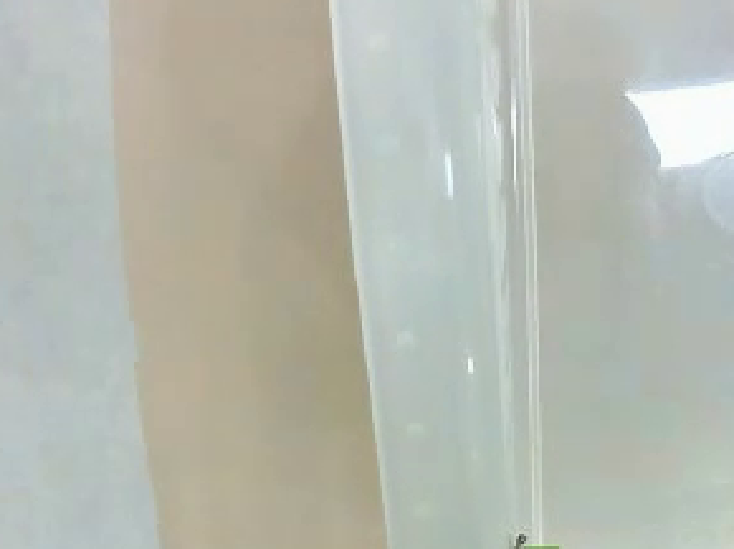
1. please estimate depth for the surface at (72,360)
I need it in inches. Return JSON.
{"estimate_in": 51.2}
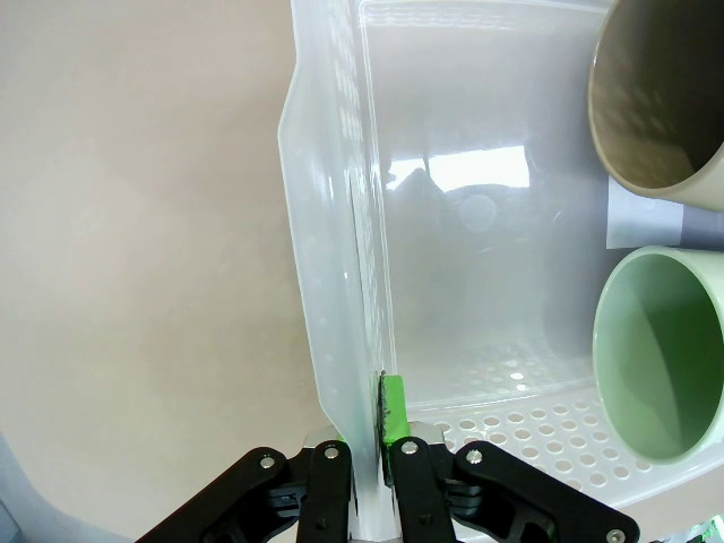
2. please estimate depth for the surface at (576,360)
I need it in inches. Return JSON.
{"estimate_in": 8.2}
